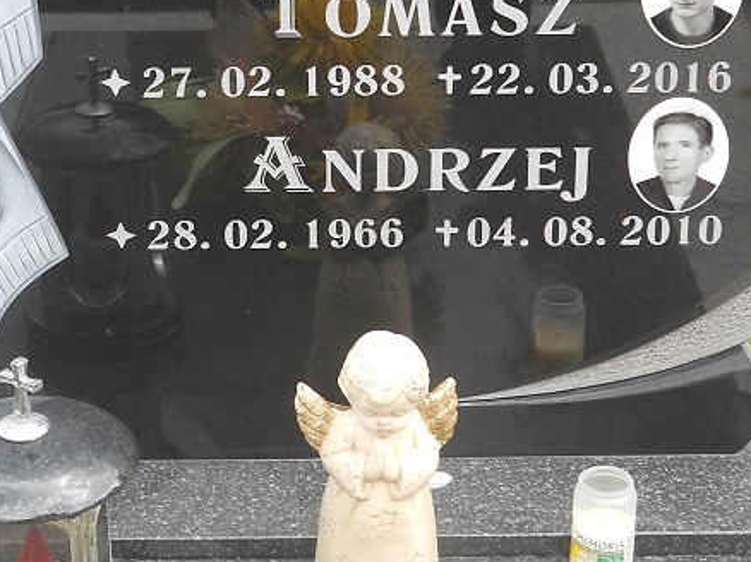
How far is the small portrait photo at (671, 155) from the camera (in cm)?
183.2
